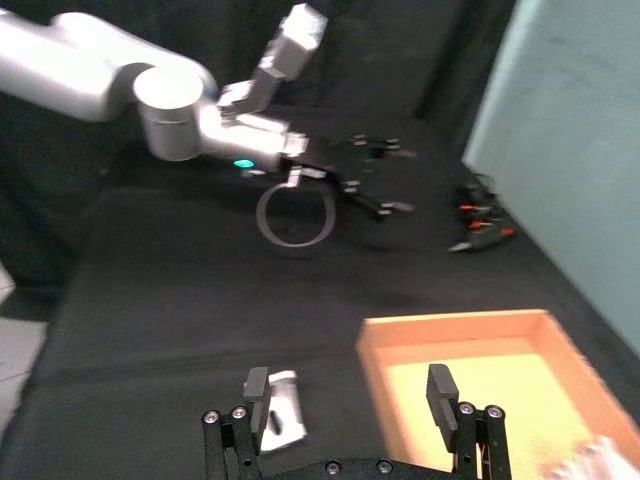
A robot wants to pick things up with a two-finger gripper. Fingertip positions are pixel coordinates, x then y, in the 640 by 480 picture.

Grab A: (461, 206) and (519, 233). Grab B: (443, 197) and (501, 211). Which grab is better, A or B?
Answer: B

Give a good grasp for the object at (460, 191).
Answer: [[449, 187], [503, 212]]

